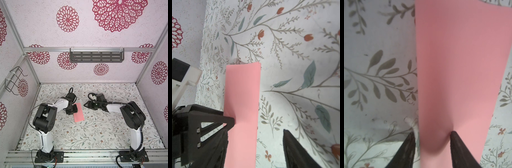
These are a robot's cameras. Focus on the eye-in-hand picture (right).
To line the gripper up with the sheet near x=459, y=65, it should move 2 cm to the right and 6 cm up.
